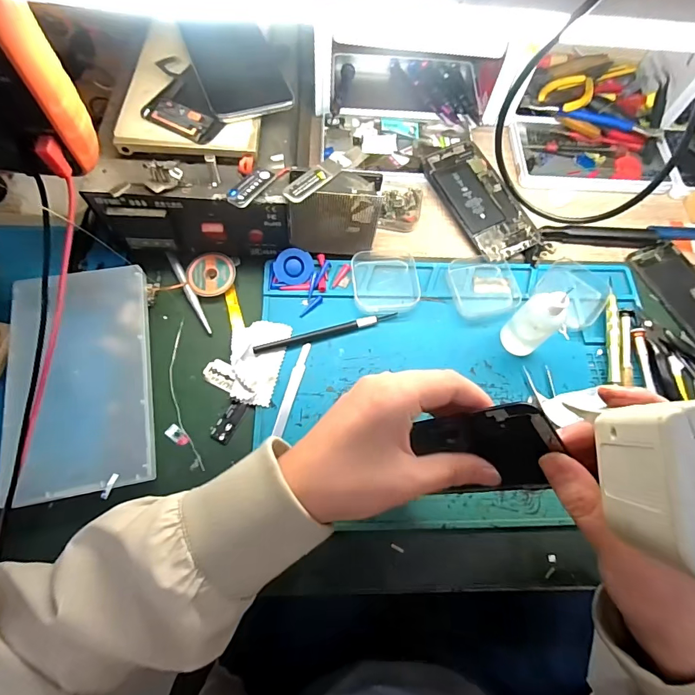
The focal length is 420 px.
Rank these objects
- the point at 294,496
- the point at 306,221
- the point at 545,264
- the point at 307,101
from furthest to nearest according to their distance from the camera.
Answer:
the point at 307,101 > the point at 545,264 > the point at 306,221 > the point at 294,496

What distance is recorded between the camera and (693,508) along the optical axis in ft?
0.51

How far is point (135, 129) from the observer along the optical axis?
0.33m

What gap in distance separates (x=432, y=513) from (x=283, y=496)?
0.16 m

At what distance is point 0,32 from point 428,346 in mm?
341

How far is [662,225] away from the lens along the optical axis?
18.87 inches

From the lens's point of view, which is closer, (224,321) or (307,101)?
(224,321)

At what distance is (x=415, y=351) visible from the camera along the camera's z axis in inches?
15.33

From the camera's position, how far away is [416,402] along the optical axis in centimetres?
23.8

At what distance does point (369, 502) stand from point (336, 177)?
0.26 metres

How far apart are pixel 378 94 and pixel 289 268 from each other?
277 millimetres

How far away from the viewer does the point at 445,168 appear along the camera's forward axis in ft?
1.51

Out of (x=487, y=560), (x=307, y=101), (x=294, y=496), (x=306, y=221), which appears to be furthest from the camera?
(x=307, y=101)

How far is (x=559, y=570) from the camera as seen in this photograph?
324 millimetres

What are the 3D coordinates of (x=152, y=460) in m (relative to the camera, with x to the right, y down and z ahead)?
(-0.152, 0.088, 0.325)

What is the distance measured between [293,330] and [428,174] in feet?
0.77

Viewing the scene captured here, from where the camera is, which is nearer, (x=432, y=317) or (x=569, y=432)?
(x=569, y=432)

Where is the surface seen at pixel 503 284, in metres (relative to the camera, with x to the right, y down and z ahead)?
(0.158, -0.063, 0.421)

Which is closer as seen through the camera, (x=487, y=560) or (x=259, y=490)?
(x=259, y=490)

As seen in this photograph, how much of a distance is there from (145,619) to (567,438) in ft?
0.81

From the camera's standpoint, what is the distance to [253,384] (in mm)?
365

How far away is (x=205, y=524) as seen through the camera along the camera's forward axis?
23.0 cm

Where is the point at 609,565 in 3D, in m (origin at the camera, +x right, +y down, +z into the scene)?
(0.138, 0.114, 0.219)
